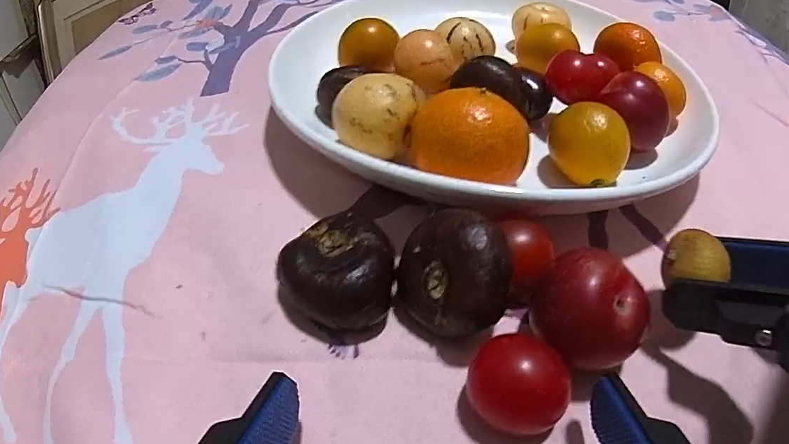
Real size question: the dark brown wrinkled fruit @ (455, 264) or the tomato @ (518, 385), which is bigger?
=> dark brown wrinkled fruit
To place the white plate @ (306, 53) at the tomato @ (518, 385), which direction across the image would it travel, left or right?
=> right
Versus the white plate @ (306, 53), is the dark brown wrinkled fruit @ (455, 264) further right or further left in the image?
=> right
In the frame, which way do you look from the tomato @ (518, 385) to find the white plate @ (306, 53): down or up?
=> up
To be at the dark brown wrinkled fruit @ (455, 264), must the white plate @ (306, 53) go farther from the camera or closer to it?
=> closer
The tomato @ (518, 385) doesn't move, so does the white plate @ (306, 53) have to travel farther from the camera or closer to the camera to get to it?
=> closer
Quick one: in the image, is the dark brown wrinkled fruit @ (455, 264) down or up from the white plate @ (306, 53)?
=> down
